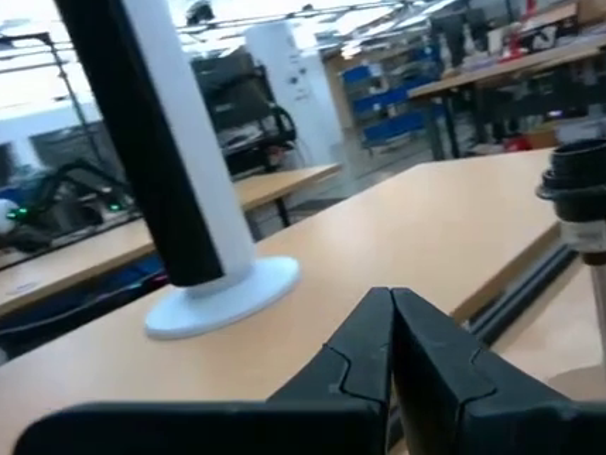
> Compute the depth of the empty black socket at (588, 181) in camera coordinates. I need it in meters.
Approx. 0.23m.
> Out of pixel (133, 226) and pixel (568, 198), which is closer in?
Pixel (568, 198).
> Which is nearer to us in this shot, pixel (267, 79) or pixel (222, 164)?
Pixel (222, 164).
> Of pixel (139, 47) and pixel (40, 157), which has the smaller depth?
Pixel (139, 47).
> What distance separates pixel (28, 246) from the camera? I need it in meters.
Approx. 2.27m.
